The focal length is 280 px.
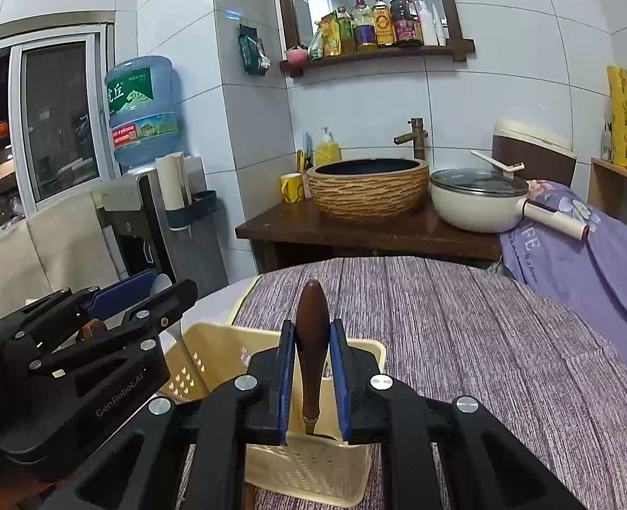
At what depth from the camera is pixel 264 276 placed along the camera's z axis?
1.841ft

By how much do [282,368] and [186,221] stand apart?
0.821m

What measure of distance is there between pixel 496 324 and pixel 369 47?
0.947 m

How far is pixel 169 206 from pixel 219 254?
0.337 metres

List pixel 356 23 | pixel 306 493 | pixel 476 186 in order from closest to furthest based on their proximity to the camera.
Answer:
1. pixel 306 493
2. pixel 476 186
3. pixel 356 23

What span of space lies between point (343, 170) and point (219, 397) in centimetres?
97.5

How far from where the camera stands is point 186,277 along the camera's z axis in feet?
3.049

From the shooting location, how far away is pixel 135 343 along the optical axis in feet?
0.314

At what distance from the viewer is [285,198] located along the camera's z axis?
111.7 centimetres

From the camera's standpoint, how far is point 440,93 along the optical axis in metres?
0.834

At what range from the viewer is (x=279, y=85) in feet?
3.358

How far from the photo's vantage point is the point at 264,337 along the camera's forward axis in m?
0.185

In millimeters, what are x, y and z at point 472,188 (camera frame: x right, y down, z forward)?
(367, -153, 571)

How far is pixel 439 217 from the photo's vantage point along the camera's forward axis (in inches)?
29.48

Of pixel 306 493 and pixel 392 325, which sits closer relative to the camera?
pixel 306 493

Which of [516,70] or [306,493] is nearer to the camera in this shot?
[306,493]

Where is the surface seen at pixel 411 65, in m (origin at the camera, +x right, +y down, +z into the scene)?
(0.361, -0.692, 0.830)
